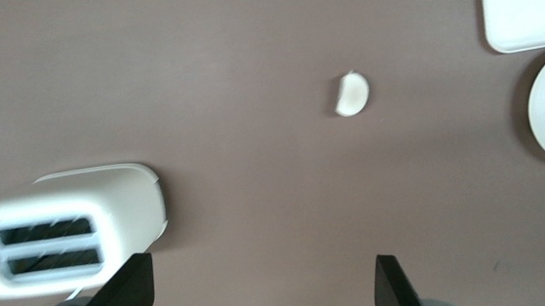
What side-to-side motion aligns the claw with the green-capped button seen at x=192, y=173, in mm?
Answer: I don't see a green-capped button.
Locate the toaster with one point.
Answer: x=71, y=228
